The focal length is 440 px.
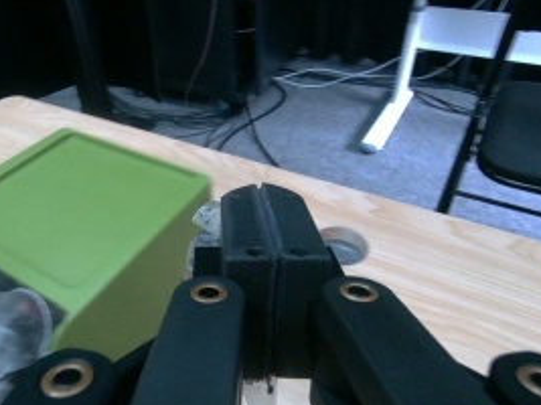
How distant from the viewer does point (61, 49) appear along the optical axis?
1455mm

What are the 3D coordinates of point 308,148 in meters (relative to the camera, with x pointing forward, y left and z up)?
(1.583, -0.129, 0.189)

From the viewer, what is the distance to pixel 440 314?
1.168 ft

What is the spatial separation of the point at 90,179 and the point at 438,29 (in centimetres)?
161.0

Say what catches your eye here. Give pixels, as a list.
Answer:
- tea bag (203, 223)

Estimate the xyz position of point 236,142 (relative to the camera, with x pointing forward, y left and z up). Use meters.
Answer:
(1.608, 0.130, 0.218)

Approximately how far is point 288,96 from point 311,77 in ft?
0.640

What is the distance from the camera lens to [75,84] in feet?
4.840

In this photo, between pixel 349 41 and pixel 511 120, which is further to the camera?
pixel 349 41

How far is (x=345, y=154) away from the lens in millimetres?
1555

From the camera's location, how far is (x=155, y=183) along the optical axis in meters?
0.274

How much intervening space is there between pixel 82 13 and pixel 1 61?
0.296 metres

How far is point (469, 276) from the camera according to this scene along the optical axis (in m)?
0.387

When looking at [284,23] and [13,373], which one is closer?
[13,373]

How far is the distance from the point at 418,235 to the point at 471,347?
0.375 ft

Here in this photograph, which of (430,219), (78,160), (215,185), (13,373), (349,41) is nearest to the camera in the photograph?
(13,373)

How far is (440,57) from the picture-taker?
1918 millimetres

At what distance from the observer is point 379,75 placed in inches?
78.43
